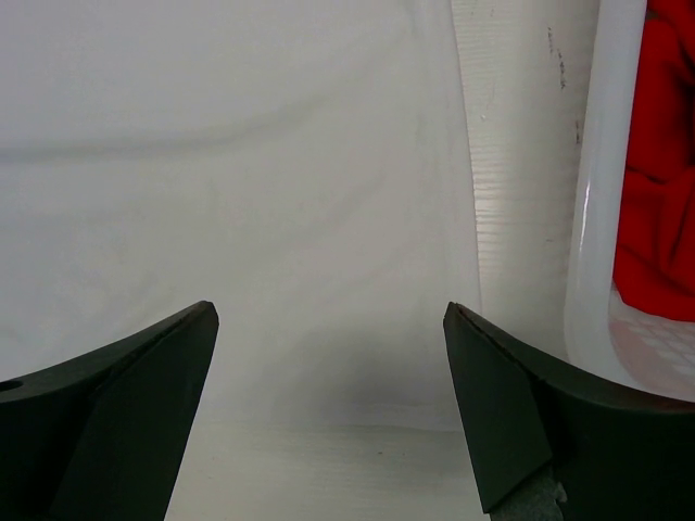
Out of the spot at pixel (189, 288) and the spot at pixel (148, 504), which is closer in? the spot at pixel (148, 504)
Estimate the camera's range to the spot at pixel (365, 427). Answer in cm. 25.5 centimeters
Nearer to camera: the spot at pixel (669, 502), or the spot at pixel (387, 254)? the spot at pixel (669, 502)
